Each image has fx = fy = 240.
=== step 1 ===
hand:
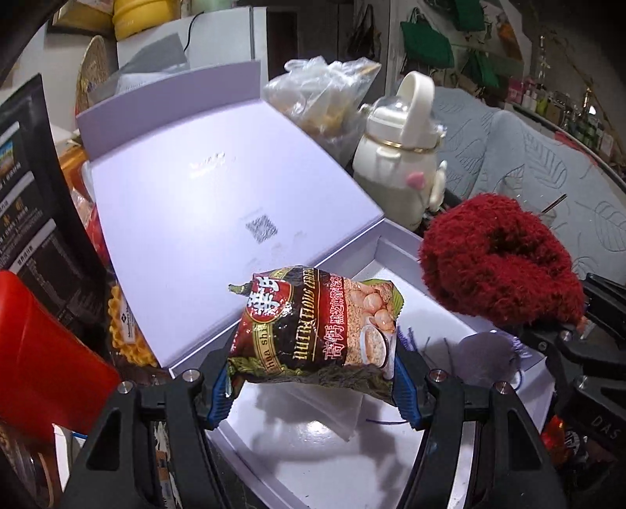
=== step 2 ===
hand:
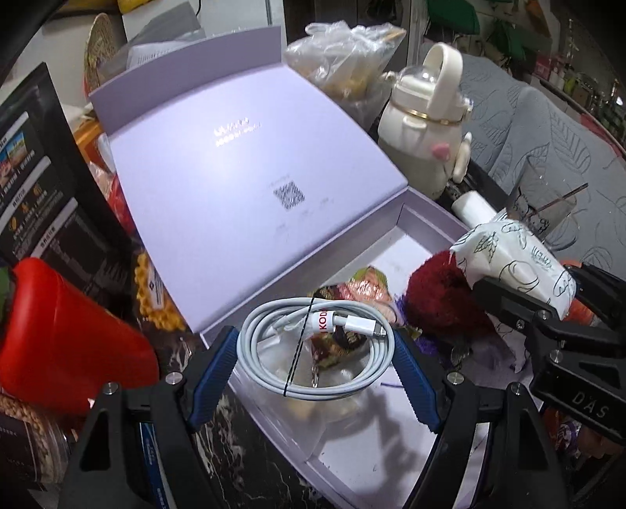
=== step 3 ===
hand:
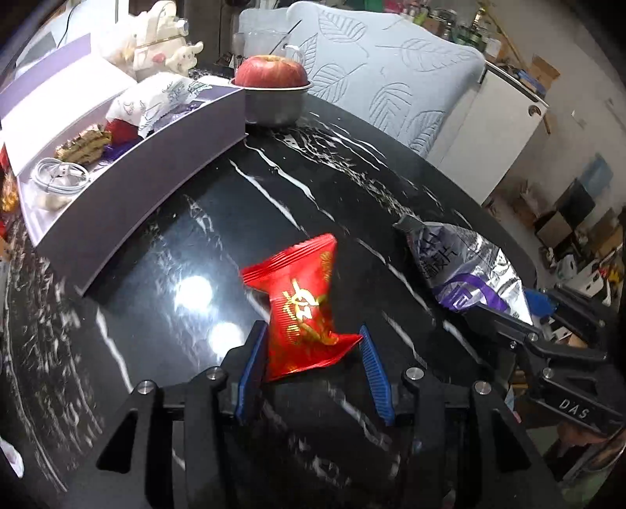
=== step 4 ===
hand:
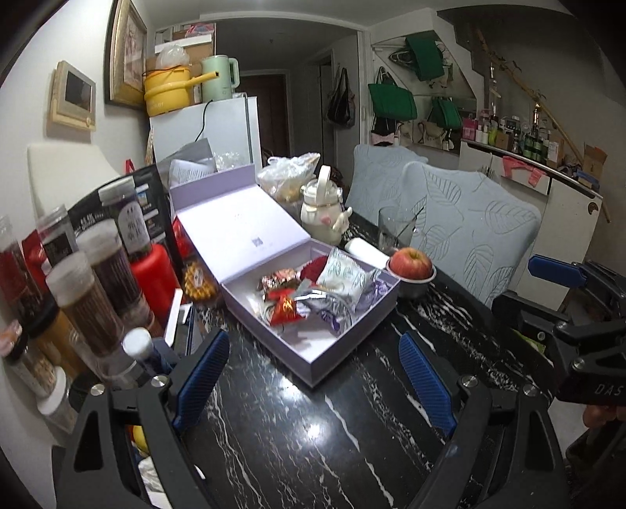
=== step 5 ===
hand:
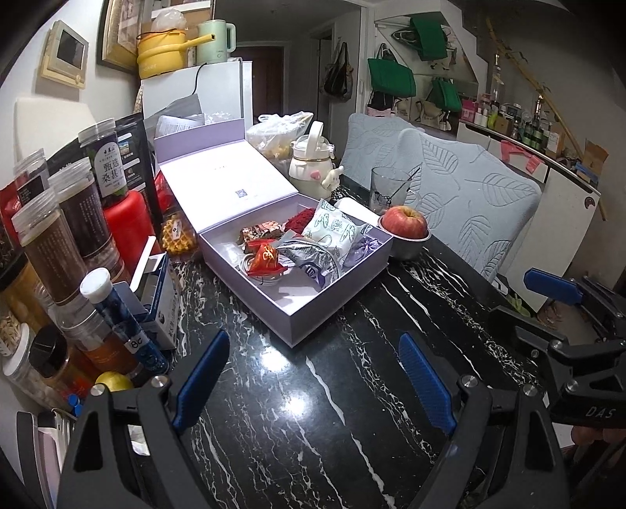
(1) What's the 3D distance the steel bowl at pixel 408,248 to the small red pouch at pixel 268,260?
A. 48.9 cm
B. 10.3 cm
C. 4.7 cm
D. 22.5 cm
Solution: D. 22.5 cm
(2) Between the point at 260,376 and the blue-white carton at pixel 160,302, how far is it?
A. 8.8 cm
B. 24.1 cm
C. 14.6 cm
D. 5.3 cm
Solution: C. 14.6 cm
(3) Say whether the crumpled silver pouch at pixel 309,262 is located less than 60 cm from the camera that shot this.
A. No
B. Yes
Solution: B. Yes
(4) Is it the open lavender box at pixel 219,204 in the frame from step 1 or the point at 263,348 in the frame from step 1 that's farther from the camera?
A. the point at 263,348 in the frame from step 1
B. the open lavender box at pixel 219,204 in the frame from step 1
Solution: B. the open lavender box at pixel 219,204 in the frame from step 1
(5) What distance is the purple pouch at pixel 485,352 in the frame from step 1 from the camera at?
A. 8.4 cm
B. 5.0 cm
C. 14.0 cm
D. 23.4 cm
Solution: C. 14.0 cm
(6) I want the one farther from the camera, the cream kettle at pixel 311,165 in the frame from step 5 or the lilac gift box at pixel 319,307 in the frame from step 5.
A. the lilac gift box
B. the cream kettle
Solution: B. the cream kettle
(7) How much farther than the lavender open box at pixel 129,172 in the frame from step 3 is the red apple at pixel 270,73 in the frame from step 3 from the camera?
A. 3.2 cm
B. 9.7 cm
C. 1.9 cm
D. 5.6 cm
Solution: D. 5.6 cm
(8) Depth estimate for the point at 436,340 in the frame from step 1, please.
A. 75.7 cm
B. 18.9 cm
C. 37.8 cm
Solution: B. 18.9 cm
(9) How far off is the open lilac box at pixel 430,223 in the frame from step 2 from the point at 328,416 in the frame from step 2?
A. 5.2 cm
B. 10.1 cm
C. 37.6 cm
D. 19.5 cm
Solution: D. 19.5 cm
